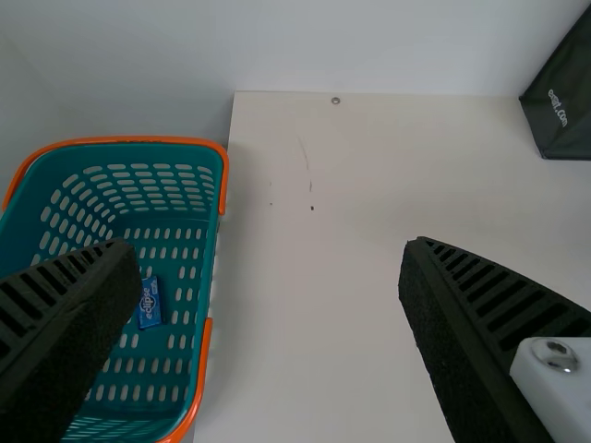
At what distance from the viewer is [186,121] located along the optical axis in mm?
661

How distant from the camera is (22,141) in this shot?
1.925ft

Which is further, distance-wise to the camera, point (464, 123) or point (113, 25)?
point (464, 123)

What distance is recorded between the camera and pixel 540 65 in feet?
1.857

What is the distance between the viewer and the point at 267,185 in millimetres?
522

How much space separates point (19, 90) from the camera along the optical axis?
1.818 feet

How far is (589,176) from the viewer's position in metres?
0.543

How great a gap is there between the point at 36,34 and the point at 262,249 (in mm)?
448

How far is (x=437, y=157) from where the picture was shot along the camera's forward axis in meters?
0.553

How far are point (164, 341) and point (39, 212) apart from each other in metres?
0.253

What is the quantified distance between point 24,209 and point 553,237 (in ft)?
2.287

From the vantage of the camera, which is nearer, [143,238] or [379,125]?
[379,125]

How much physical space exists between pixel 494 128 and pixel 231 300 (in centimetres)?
49.3

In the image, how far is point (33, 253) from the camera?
18.02 inches

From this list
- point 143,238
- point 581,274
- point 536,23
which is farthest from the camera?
point 143,238

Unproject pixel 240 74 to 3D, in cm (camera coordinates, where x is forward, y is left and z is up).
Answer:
(57.3, 8.8, 22.6)

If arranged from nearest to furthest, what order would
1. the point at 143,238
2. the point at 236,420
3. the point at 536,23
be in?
1. the point at 236,420
2. the point at 536,23
3. the point at 143,238

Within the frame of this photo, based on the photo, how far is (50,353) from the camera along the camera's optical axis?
7.1 centimetres

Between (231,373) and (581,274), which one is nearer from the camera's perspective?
(231,373)

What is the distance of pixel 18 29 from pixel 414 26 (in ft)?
1.832

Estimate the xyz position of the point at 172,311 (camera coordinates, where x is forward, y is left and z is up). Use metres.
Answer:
(0.572, 0.197, -0.153)

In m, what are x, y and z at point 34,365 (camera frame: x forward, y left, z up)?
(0.067, 0.049, -0.028)

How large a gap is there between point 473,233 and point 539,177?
157 millimetres
